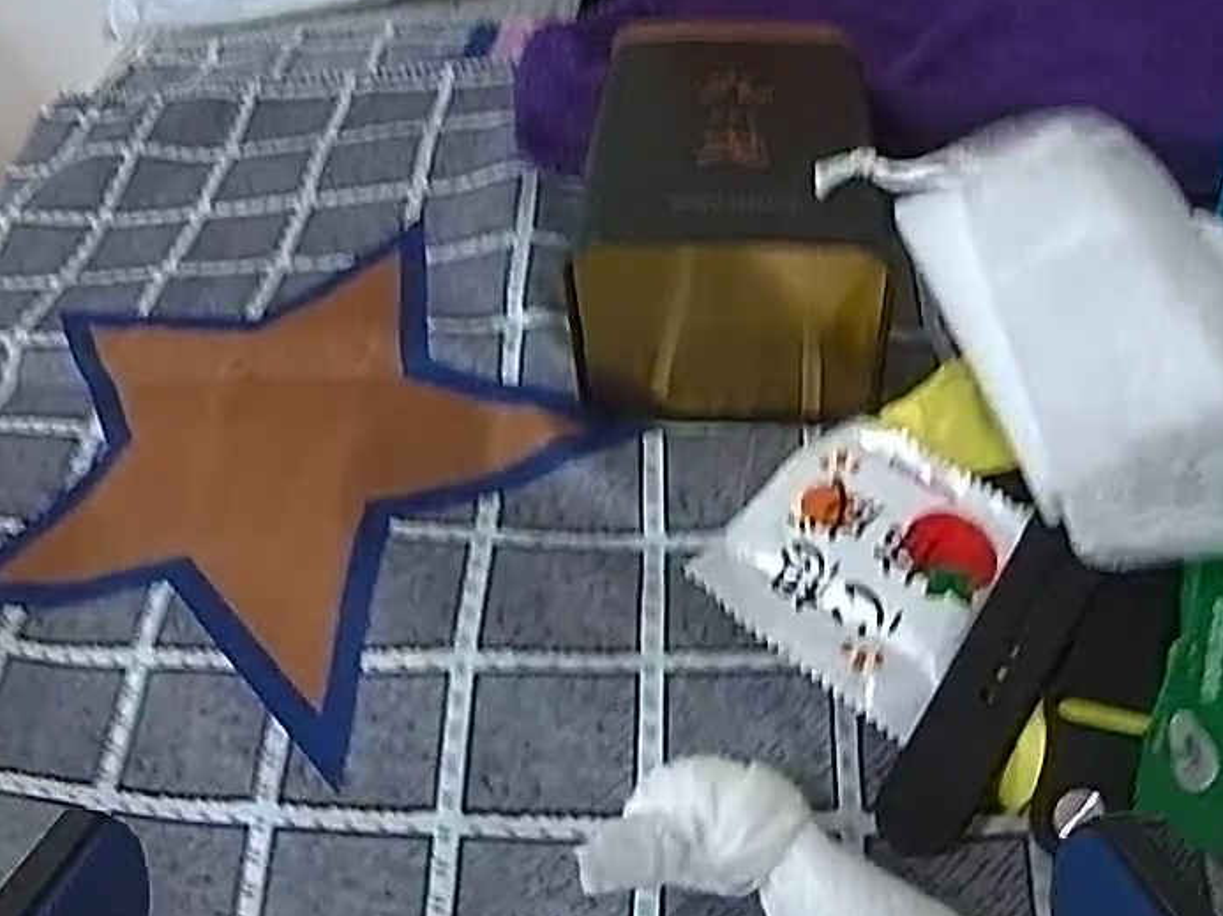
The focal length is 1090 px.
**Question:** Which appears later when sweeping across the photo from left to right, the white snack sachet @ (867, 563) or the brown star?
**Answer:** the white snack sachet

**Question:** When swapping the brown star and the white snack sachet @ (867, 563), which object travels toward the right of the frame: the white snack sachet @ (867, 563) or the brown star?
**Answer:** the brown star

